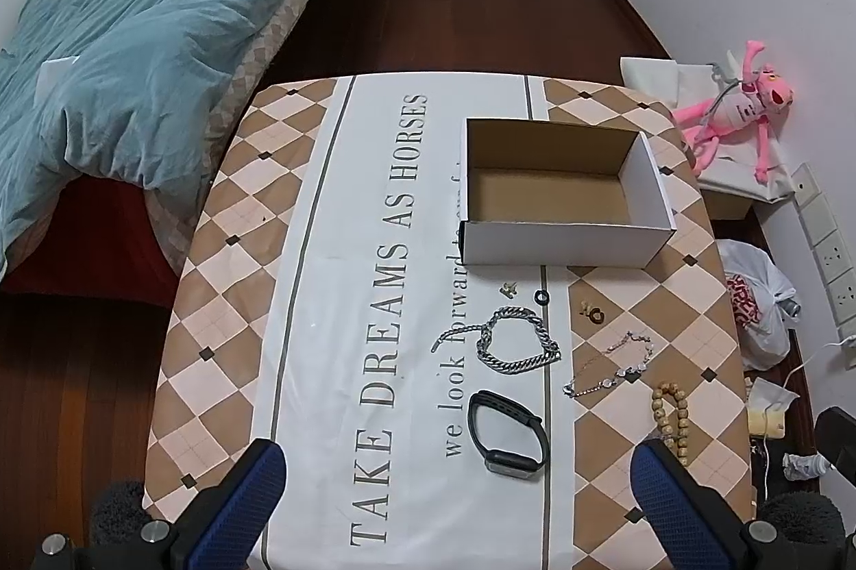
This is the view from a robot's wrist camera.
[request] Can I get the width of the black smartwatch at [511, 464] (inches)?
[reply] The black smartwatch at [511, 464]: about 2.1 in.
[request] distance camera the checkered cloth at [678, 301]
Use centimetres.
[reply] 36.4 cm, roughly.
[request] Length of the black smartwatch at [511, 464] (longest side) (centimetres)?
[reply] close to 7.7 cm
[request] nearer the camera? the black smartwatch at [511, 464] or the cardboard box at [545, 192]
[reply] The black smartwatch, I think.
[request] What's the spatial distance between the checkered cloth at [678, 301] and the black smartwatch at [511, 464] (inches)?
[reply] 8.8 in or so.
